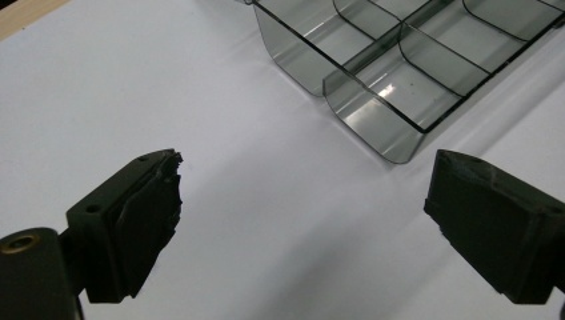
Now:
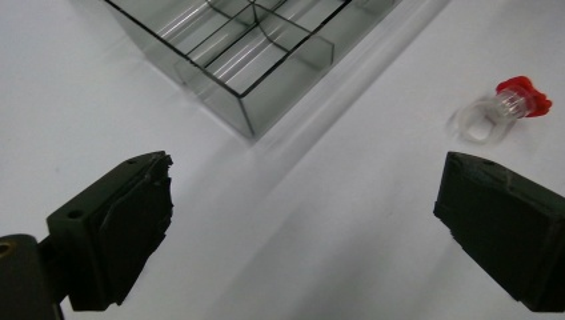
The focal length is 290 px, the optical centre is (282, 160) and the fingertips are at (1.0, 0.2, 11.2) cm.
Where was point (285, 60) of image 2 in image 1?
[468, 99]
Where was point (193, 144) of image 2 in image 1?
[327, 161]
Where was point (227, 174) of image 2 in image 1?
[364, 196]
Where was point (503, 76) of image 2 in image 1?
out of view
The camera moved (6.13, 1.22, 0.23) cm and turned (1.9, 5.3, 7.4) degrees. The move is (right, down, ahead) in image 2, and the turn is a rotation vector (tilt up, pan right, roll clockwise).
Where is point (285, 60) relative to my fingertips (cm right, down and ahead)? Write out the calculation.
In image 1: (468, 99)
Lens distortion: small
With the camera's turn undone = (468, 99) rotated by (-1.9, -5.3, -7.4) degrees = (423, 91)
Parallax in x = 423 − 285 = 138 px
Pixels from centre = 423 − 282 = 141 px
Depth = (focal length × move right − pixels from centre × move ahead) ÷ parallax = (290 × 6.13 − 141 × 0.23) ÷ 138 = (1777.7 − 32.43) ÷ 138 = 1745.27 ÷ 138 = 12.6 cm
Right of the camera = (x − centre x) × depth ÷ focal length = (285 − 282) × 12.6 ÷ 290 = 0.1 cm
Down from the camera = (y − centre y) × depth ÷ focal length = (60 − 160) × 12.6 ÷ 290 = -4.3 cm
From the fingertips = (right, down, depth) − fingertips = (0.1, -4.3, 12.6) − (1.0, 0.2, 11.2) = (-0.9, -4.5, 1.4) cm
Between the fingers? no
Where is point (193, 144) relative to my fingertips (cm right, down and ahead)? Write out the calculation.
In image 1: (327, 161)
Lens distortion: small
With the camera's turn undone = (327, 161) rotated by (-1.9, -5.3, -7.4) degrees = (300, 167)
Parallax in x = 300 − 193 = 107 px
Pixels from centre = 300 − 282 = 18 px
Depth = (focal length × move right − pixels from centre × move ahead) ÷ parallax = (290 × 6.13 − 18 × 0.23) ÷ 107 = (1777.7 − 4.14) ÷ 107 = 1773.56 ÷ 107 = 16.6 cm
Right of the camera = (x − centre x) × depth ÷ focal length = (193 − 282) × 16.6 ÷ 290 = -5.1 cm
Down from the camera = (y − centre y) × depth ÷ focal length = (144 − 160) × 16.6 ÷ 290 = -0.9 cm
From the fingertips = (right, down, depth) − fingertips = (-5.1, -0.9, 16.6) − (1.0, 0.2, 11.2) = (-6.1, -1.1, 5.4) cm
Between the fingers? no
